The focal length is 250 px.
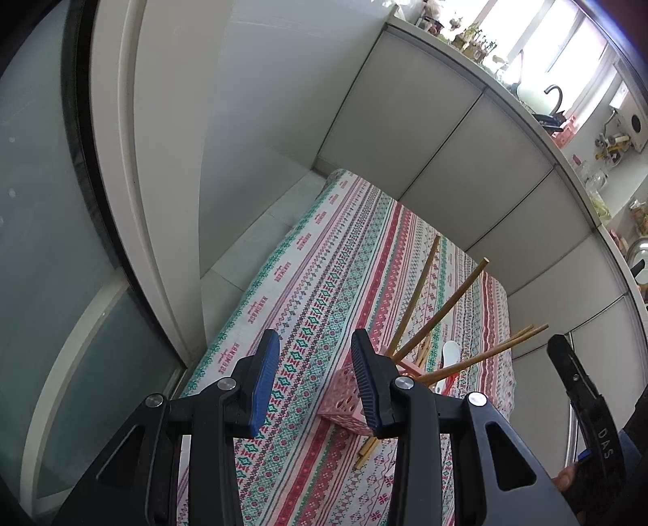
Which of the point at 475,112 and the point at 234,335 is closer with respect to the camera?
the point at 234,335

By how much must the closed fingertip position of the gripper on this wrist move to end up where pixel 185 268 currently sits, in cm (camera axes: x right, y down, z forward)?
(-13.1, -4.0, 9.4)

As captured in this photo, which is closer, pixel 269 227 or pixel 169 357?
pixel 169 357

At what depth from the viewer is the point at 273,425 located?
0.795 ft

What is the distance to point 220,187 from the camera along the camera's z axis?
456 mm

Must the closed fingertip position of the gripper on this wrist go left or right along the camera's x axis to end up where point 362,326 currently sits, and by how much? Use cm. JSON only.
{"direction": "right", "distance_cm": 6.9}

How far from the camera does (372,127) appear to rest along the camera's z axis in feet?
2.703

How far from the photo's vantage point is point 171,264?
0.624 feet

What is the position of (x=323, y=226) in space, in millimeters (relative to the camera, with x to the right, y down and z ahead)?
(12, -83, 435)

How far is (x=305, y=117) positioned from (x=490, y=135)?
66.2 cm

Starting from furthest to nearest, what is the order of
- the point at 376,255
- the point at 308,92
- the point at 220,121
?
1. the point at 308,92
2. the point at 376,255
3. the point at 220,121

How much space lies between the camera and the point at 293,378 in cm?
28.1

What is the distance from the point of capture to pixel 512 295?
1.034 m

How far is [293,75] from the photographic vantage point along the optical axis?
38.7cm

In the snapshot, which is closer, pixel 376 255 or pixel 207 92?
pixel 207 92

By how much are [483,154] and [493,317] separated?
1.997 ft

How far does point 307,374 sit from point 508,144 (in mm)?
988

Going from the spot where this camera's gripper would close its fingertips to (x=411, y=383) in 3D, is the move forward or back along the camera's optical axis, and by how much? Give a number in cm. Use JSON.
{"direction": "back", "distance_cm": 5.4}

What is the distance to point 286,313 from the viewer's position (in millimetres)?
320

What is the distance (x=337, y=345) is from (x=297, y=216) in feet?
2.188

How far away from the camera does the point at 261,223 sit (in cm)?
81.9

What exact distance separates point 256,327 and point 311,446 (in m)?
0.161

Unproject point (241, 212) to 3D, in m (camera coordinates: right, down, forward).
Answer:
(-0.205, -0.169, 0.650)

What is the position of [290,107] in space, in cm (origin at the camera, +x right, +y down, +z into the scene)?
(-6.0, -38.6, 48.5)

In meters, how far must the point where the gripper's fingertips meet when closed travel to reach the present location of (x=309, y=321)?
0.198

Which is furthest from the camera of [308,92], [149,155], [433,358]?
[308,92]

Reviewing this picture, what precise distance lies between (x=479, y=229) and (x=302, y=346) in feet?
3.264
